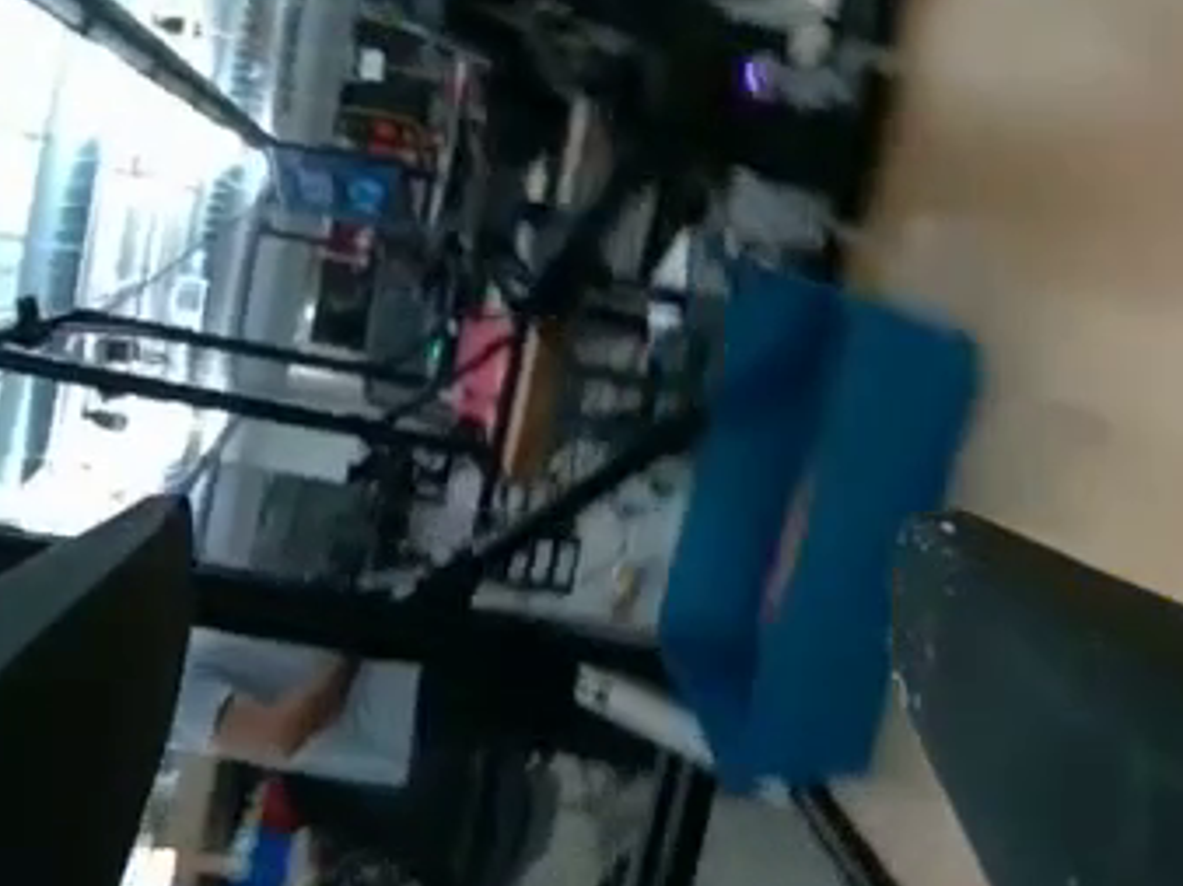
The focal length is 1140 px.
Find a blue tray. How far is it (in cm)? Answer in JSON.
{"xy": [806, 530], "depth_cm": 54.4}
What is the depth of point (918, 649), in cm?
9.8
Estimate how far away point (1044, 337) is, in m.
0.49
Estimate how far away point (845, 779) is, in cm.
57.2
